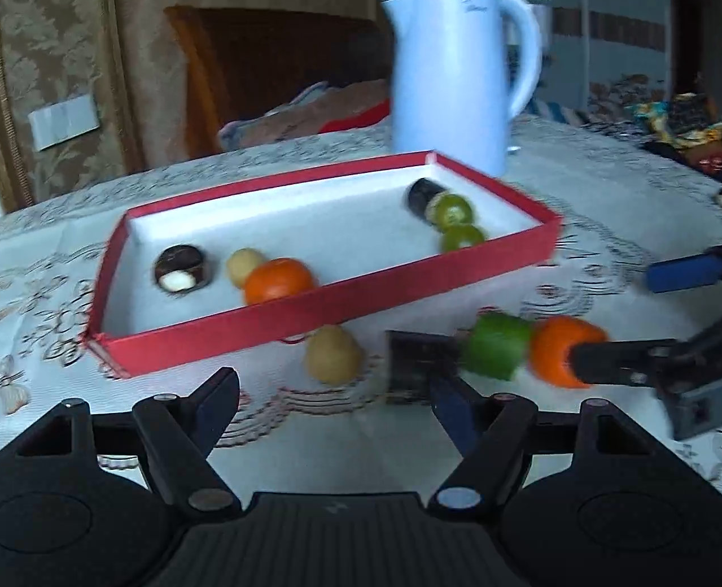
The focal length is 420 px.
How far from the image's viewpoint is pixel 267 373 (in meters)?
0.216

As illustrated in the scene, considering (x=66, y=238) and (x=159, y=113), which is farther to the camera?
(x=159, y=113)

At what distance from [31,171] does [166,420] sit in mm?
933

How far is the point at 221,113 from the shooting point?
1104 mm

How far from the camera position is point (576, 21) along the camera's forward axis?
2.542 meters

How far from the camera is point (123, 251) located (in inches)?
11.77

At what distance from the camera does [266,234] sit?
1.149 feet

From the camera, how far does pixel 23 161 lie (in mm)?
649

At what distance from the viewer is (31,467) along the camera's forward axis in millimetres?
54

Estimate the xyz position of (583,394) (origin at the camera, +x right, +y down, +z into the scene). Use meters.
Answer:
(0.114, 0.052, 0.190)

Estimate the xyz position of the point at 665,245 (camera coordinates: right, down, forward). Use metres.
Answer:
(0.286, -0.041, 0.319)

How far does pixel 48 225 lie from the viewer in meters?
0.414

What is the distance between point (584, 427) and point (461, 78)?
43.0 centimetres

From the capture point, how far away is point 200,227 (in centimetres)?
36.1

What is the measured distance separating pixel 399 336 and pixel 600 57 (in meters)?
3.614

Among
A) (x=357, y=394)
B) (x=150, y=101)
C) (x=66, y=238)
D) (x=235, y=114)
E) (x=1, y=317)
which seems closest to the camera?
(x=357, y=394)

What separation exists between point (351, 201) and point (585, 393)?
0.914 feet

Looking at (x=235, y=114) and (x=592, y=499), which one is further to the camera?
(x=235, y=114)

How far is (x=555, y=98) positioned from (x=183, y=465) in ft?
12.348

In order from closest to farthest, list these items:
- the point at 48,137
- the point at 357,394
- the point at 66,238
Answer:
the point at 357,394, the point at 66,238, the point at 48,137

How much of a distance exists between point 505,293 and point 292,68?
1.510 metres

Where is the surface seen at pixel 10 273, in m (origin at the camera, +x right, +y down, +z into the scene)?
(-0.354, -0.016, 0.319)
